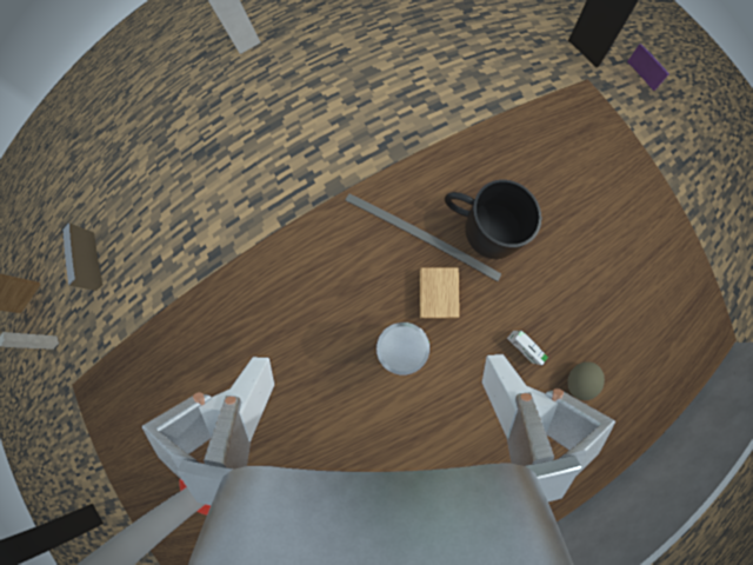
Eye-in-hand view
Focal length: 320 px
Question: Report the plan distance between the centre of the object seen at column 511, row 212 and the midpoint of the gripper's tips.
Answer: Approximately 224 mm

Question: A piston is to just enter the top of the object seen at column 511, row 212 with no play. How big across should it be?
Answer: Approximately 87 mm

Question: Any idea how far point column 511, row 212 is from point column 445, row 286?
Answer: Approximately 163 mm

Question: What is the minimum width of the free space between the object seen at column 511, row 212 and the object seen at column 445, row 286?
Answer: Approximately 43 mm

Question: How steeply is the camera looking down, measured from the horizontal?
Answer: Approximately 80 deg

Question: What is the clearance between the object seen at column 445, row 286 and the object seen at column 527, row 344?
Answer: Approximately 81 mm

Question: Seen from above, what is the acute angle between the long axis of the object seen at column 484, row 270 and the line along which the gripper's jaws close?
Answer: Approximately 31 deg

